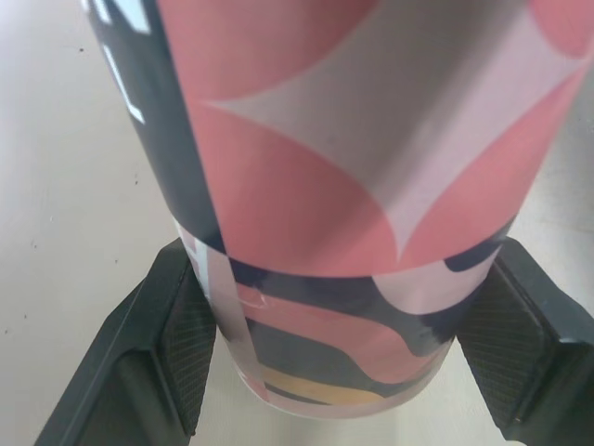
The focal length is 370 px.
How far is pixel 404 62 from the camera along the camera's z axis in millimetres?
38

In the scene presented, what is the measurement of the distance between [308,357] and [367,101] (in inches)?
1.78

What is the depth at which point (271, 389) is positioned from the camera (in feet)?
0.25

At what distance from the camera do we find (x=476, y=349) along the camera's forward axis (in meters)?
0.07

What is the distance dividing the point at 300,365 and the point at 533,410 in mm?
41

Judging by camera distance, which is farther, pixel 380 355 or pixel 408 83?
pixel 380 355

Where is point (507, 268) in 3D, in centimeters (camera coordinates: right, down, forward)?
(3.8, 0.8, 6.6)

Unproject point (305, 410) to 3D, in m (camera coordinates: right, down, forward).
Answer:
(0.002, 0.040, 0.078)

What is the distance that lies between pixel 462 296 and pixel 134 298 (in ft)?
0.19

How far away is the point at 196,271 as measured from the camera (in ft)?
0.21

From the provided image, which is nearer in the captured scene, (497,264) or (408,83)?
(408,83)

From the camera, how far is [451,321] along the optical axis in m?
0.07

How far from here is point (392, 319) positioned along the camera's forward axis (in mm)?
59

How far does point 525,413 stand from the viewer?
0.06m

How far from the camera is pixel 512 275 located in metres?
0.07

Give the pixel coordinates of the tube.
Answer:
[354,187]

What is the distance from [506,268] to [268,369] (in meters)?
0.05
